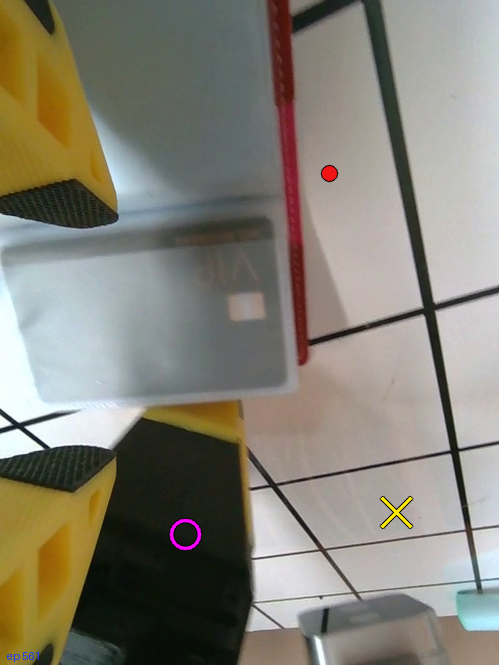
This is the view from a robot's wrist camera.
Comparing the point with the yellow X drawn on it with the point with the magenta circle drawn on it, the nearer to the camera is the point with the magenta circle drawn on it.
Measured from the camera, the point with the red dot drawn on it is 4.7 inches away.
